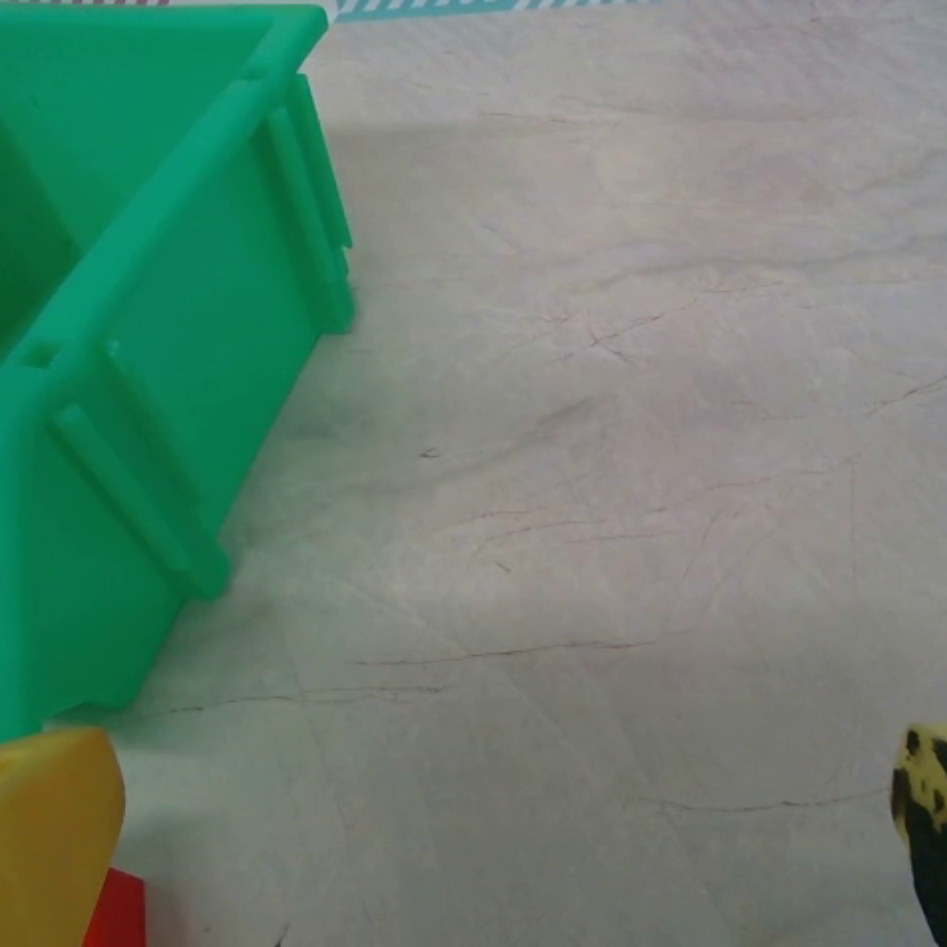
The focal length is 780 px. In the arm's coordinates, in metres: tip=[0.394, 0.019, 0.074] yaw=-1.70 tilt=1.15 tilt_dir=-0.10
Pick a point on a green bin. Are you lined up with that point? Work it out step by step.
Green bin: pixel (88, 351)
Spot straight below the gripper: (533, 883)
Error right in the image ≈ -0.068 m
Error up in the image ≈ 0.065 m
Image right, in the arm's axes = (cos(yaw), sin(yaw)) = (cos(-1.70), sin(-1.70)) = (-0.129, -0.992)
Image up, in the arm's axes = (-sin(yaw), cos(yaw)) = (0.992, -0.129)
Move = error right × image right + error up × image up = -0.068 × (-0.129, -0.992) + 0.065 × (0.992, -0.129) = (0.073, 0.059) m
New position = tip + move = (0.394, 0.019) + (0.073, 0.059) = (0.467, 0.078) m
Length of the move = √(0.073² + 0.059²) = 0.094 m
Lined up (within 0.02 m)? 0.094 ≥ 0.02, so no
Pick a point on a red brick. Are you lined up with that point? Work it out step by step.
Red brick: pixel (116, 914)
Spot straight below the gripper: (533, 883)
Error right in the image ≈ -0.072 m
Error up in the image ≈ -0.006 m
Image right, in the arm's axes = (cos(yaw), sin(yaw)) = (cos(-1.70), sin(-1.70)) = (-0.129, -0.992)
Image up, in the arm's axes = (-sin(yaw), cos(yaw)) = (0.992, -0.129)
Move = error right × image right + error up × image up = -0.072 × (-0.129, -0.992) + (-0.006) × (0.992, -0.129) = (0.003, 0.072) m
New position = tip + move = (0.394, 0.019) + (0.003, 0.072) = (0.397, 0.091) m
Length of the move = √(0.003² + 0.072²) = 0.072 m
Lined up (within 0.02 m)? 0.072 ≥ 0.02, so no
